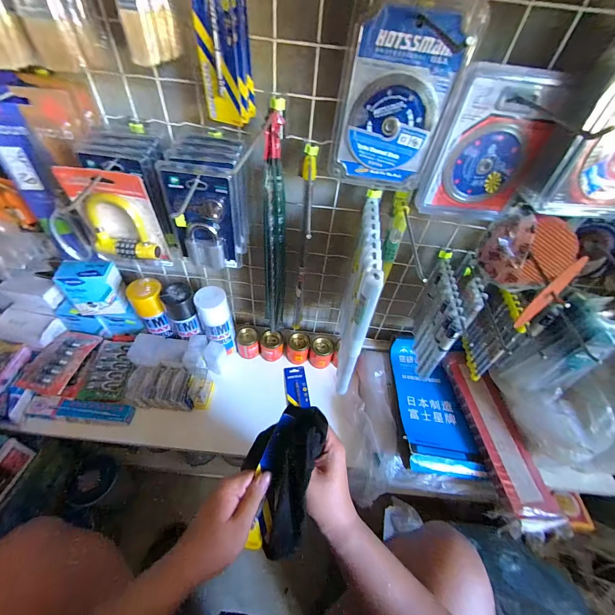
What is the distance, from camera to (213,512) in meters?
0.334

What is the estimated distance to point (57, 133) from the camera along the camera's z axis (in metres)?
0.379

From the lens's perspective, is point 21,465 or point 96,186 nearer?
point 96,186

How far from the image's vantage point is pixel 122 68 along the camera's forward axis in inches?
14.80

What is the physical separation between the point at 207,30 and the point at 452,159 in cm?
32.0

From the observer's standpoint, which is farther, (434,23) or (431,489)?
(431,489)

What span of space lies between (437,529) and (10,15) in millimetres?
815

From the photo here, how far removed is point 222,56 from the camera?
314 mm

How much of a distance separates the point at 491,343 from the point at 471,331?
0.189 ft

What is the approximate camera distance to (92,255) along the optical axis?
512mm

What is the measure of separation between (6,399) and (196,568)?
55.5 centimetres

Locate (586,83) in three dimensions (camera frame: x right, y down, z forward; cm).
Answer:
(29.6, -23.8, 31.0)

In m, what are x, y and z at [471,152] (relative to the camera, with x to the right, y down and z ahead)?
(0.211, -0.200, 0.377)

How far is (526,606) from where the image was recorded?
519mm

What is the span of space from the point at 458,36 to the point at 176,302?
1.854ft

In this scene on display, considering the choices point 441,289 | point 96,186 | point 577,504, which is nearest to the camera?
point 96,186

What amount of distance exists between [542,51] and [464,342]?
1.496 ft

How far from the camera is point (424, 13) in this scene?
0.295 meters

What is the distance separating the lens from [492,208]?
1.417ft

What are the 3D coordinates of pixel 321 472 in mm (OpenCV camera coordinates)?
(17, 204, 362)

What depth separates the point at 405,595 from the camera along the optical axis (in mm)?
344

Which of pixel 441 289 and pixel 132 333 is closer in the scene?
pixel 441 289

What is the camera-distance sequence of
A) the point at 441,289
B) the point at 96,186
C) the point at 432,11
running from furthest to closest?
the point at 441,289
the point at 96,186
the point at 432,11
